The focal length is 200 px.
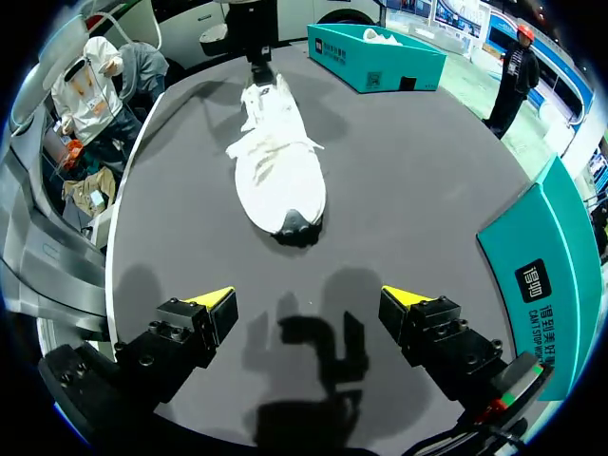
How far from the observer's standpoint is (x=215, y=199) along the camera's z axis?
287mm

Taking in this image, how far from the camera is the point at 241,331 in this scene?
0.649ft

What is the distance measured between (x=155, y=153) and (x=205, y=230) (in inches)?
12.16

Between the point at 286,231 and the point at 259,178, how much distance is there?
6.6 cm

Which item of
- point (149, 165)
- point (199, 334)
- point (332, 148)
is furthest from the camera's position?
point (149, 165)

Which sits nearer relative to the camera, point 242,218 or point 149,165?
point 242,218

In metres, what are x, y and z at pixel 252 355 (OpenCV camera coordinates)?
(-0.063, 0.156, 0.184)

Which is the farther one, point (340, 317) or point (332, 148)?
point (332, 148)

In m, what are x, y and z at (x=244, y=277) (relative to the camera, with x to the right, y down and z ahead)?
(-0.077, 0.072, 0.229)

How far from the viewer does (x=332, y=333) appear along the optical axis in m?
0.193

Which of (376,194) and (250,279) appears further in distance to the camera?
(376,194)

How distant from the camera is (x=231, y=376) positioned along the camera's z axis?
0.556ft

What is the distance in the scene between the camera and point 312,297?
0.702 feet

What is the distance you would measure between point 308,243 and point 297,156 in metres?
0.104

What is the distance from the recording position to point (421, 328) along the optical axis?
0.208ft

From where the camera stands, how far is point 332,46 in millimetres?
404

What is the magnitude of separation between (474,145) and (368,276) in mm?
404

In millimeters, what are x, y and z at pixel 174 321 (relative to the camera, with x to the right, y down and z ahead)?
(-52, 40, 58)

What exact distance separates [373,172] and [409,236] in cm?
11.2

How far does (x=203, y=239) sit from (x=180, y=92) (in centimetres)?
69.2

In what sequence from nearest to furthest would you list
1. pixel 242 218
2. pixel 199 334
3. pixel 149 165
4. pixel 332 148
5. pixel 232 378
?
pixel 199 334 → pixel 232 378 → pixel 242 218 → pixel 332 148 → pixel 149 165

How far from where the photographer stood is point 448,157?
30.3 cm

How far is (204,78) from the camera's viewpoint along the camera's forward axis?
1.920 feet
